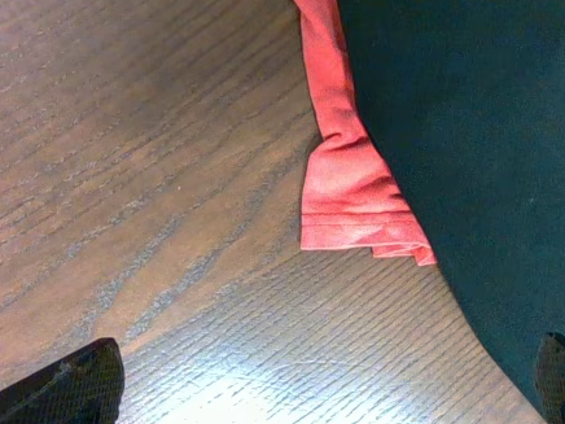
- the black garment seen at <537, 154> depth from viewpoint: 9 inches
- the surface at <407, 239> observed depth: 9 inches
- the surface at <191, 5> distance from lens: 9 inches
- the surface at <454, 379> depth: 9 inches
